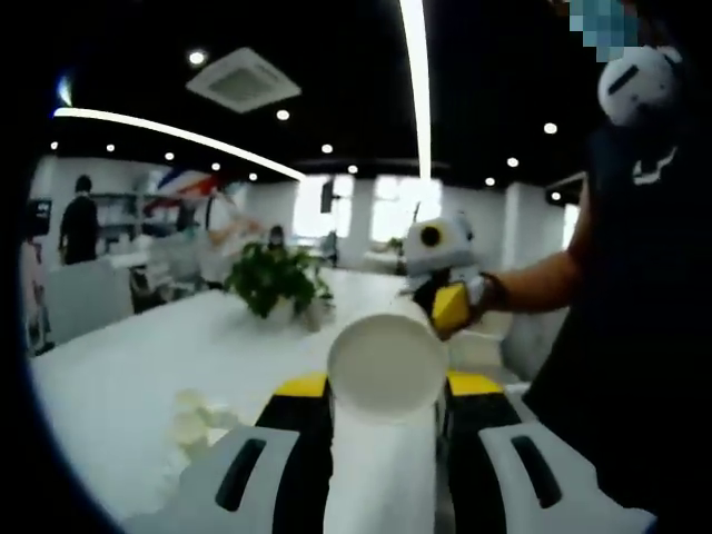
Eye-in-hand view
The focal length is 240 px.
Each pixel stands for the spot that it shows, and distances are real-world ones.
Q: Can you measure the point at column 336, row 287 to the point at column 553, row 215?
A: 4901 millimetres
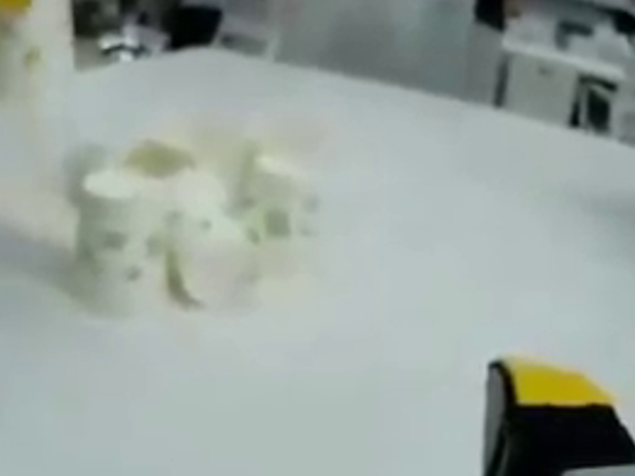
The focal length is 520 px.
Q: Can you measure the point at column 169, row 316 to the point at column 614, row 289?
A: 414 millimetres
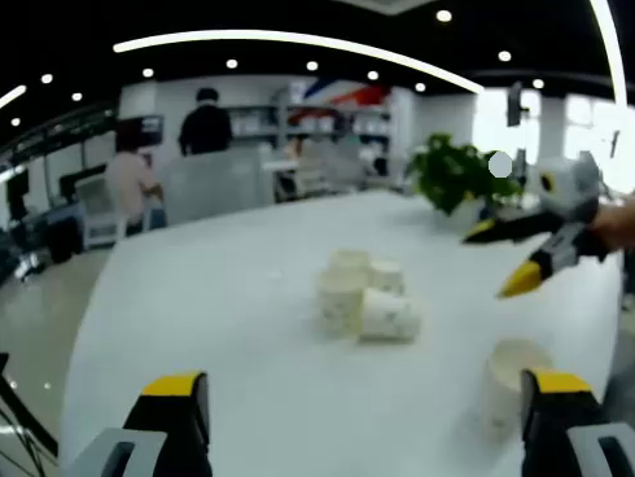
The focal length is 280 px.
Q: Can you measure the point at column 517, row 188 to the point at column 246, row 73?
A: 5200 millimetres
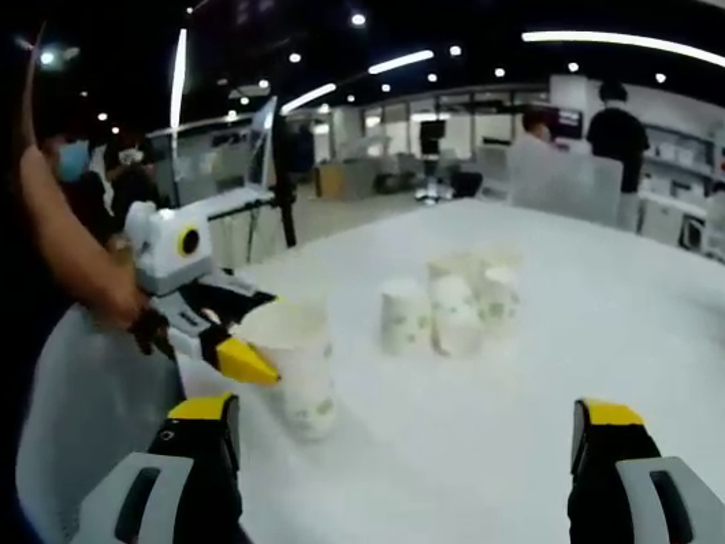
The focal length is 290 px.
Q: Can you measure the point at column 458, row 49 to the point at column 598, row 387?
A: 4422 millimetres
